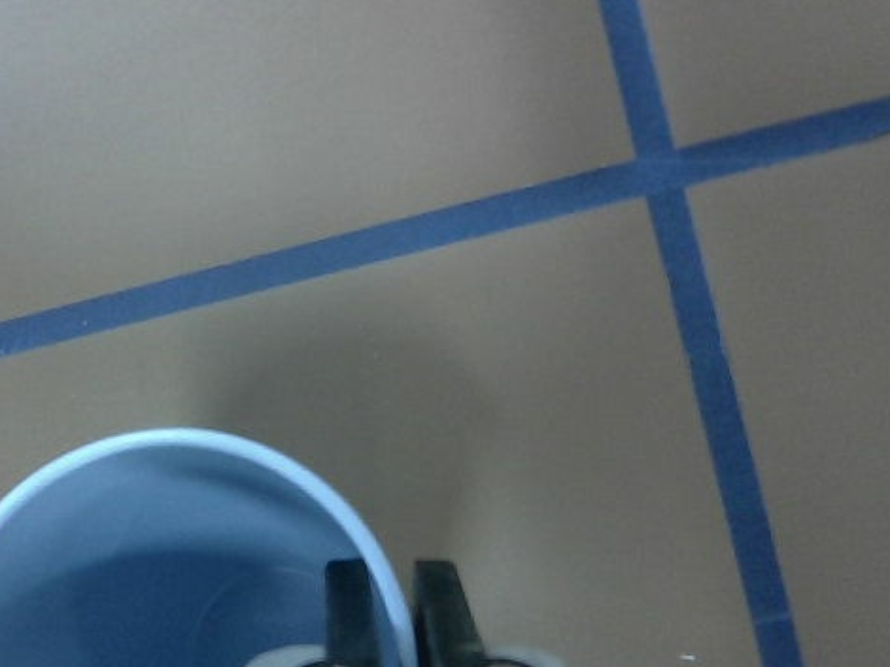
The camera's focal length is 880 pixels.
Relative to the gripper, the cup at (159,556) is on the left.
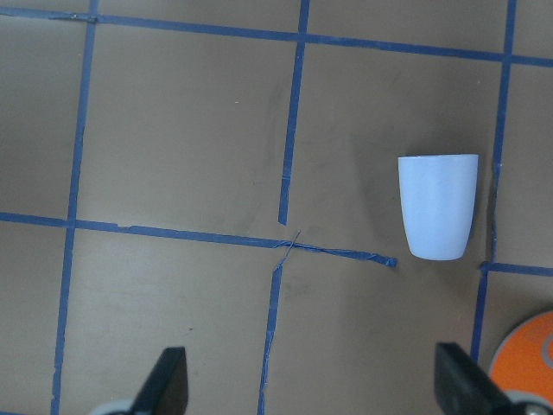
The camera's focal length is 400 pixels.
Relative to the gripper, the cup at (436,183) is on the right.
